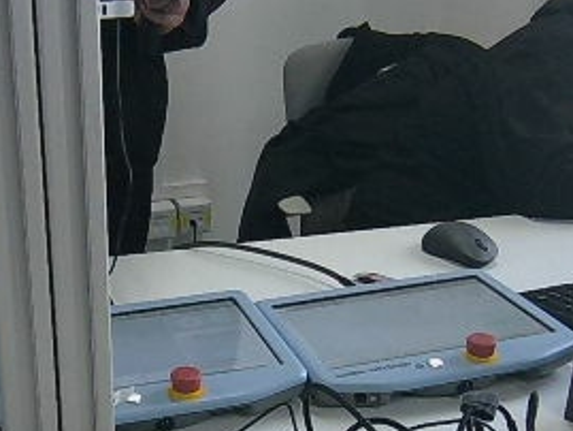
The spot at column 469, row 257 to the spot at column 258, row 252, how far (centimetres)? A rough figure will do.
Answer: 27 cm
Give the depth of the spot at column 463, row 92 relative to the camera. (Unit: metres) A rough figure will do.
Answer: 1.73 m
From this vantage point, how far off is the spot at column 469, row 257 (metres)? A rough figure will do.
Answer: 1.30 m
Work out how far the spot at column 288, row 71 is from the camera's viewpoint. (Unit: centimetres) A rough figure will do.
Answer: 209 cm
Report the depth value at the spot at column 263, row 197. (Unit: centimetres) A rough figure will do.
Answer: 198 cm
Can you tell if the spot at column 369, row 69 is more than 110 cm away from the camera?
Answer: yep
